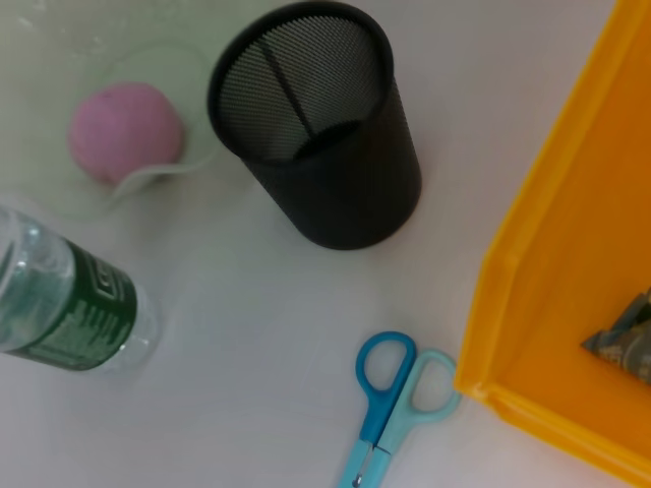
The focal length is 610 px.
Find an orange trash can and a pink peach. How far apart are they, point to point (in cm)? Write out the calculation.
Orange trash can: pixel (570, 255), depth ≈ 29.9 cm
Pink peach: pixel (125, 131), depth ≈ 35.2 cm
Gap across the image ≈ 24.2 cm
Depth gap = 35.2 - 29.9 = 5.3 cm
Distance = sqrt(gap across the image^2 + depth gap^2) = sqrt(24.2^2 + 5.3^2) = 24.8 cm
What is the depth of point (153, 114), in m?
0.36
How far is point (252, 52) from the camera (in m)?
0.29
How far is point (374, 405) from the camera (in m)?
0.30
